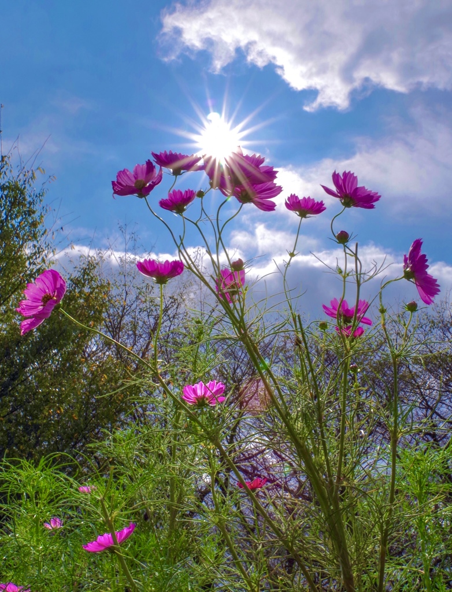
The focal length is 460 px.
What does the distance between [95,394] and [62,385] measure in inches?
15.3

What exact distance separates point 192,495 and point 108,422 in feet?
11.6

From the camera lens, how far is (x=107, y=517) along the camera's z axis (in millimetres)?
807

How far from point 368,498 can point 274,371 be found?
54 cm

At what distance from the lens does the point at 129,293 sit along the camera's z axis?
299 inches

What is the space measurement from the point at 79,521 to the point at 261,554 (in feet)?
1.25

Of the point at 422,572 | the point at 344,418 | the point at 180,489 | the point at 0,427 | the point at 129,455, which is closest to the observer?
the point at 344,418

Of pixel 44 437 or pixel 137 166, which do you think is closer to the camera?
pixel 137 166

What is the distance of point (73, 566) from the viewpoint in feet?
2.97

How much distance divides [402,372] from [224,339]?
20.2 feet

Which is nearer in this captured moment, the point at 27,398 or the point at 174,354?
the point at 174,354

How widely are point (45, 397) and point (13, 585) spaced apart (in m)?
3.62

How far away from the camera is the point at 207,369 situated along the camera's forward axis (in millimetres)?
881

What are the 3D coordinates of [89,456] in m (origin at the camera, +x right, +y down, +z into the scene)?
(-1.39, 1.64, 4.68)

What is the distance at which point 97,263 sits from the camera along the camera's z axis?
5812 millimetres

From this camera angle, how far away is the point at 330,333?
39.6 inches

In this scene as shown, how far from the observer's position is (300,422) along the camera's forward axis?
789mm

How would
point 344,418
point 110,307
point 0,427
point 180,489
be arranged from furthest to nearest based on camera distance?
point 110,307 → point 0,427 → point 180,489 → point 344,418

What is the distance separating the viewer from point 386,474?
948 mm

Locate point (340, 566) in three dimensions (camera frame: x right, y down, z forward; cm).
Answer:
(18, 44, 74)

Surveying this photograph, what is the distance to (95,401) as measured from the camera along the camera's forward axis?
4.68 meters

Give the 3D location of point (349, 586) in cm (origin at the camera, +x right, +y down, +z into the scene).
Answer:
(19, 44, 70)

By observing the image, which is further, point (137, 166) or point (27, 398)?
point (27, 398)
